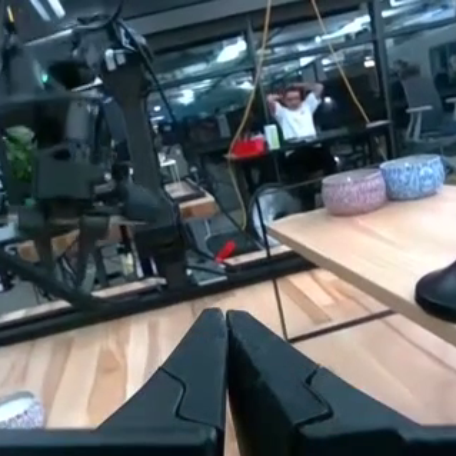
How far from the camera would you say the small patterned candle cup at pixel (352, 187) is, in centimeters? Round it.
46 centimeters
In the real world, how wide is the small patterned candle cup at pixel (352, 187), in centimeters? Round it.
6 centimeters
